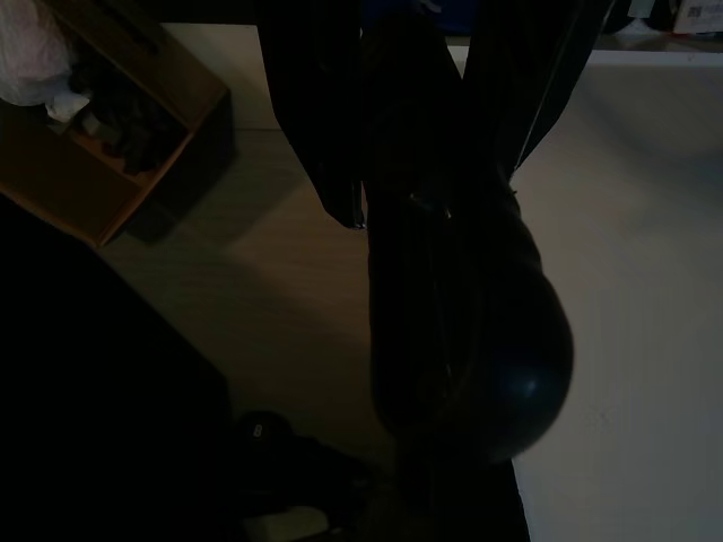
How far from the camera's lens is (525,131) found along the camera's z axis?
0.230ft

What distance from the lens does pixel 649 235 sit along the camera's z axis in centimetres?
30.3

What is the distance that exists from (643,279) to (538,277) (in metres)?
0.258

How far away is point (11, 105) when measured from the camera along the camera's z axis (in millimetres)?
625

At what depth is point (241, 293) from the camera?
2.964ft

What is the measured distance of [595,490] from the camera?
0.572ft

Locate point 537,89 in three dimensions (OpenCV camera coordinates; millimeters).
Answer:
(25, -27, 64)

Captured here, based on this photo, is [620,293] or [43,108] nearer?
[620,293]

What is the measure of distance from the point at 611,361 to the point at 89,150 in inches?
30.71

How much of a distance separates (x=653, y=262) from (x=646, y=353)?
0.085 metres

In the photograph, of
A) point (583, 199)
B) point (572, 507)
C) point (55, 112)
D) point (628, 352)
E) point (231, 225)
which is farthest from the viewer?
point (231, 225)

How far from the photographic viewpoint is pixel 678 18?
0.566 m

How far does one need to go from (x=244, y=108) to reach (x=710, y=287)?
65.1 cm

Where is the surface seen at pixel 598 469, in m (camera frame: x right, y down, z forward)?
(0.097, 0.079, 0.181)

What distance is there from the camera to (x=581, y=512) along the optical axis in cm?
16.8

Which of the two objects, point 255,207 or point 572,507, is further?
point 255,207

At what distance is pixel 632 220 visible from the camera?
0.317 metres
